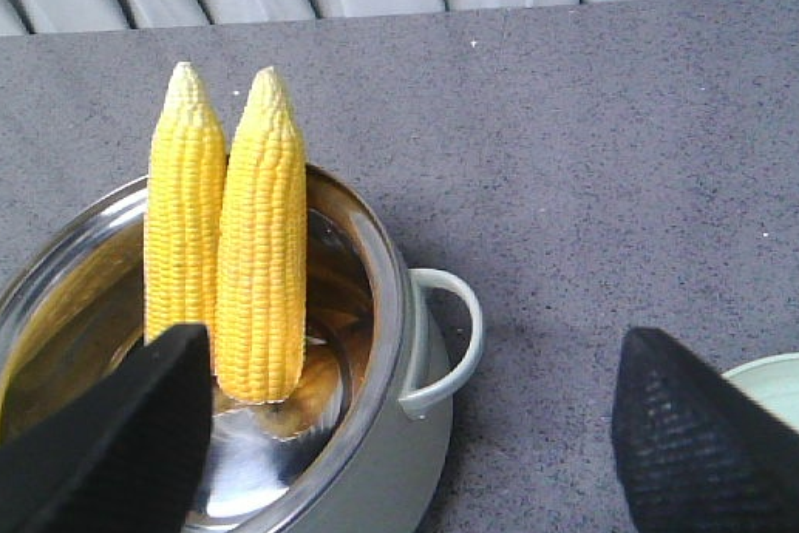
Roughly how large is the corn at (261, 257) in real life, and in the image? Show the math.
Actual size ≈ 17.8 cm
Edges: (257, 402), (267, 69)
Size in the image = √((267 − 257)² + (402 − 69)²) = 333 px
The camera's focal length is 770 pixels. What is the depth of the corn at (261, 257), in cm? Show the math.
Depth = focal length × actual size ÷ size in the image = 770 × 17.8 ÷ 333 = 41.2 cm
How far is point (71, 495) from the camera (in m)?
0.072
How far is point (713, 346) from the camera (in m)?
0.461
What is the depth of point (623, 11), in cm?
67.2
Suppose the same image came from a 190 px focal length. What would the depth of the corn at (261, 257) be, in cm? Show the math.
Depth = focal length × actual size ÷ size in the image = 190 × 17.8 ÷ 333 = 10.2 cm
